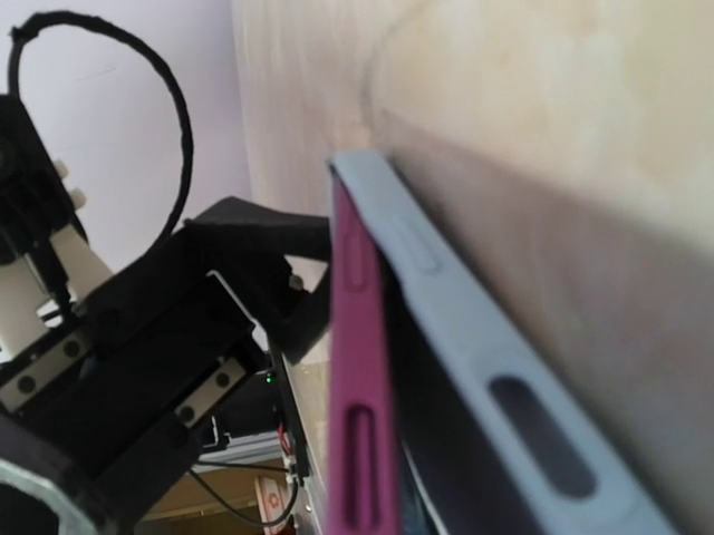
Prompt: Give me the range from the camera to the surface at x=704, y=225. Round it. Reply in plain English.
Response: It's 5 cm away.

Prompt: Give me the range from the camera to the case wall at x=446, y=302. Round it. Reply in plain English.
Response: It's 8 cm away.

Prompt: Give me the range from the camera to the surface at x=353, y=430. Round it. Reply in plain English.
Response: It's 6 cm away.

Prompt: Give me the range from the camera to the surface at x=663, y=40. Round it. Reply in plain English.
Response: It's 5 cm away.

